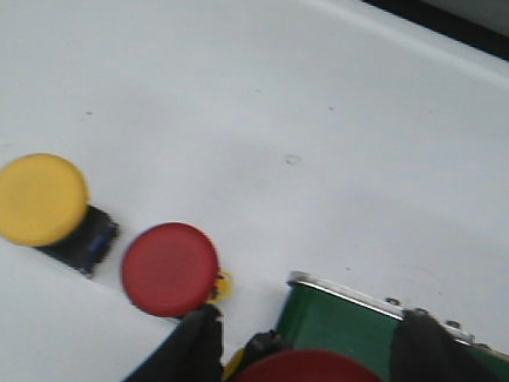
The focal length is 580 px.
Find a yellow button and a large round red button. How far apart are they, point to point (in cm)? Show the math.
Yellow button: at (38, 199), depth ≈ 23.0 cm
Large round red button: at (170, 265), depth ≈ 23.2 cm
Difference in the image plane ≈ 5.8 cm
Depth difference = 23.2 − 23.0 = 0.2 cm
Distance = √(difference in the image plane² + depth difference²) = √(5.8² + 0.2²) = 5.8 cm
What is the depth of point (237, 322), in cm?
30.3
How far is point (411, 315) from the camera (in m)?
0.113
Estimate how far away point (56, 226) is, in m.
0.229
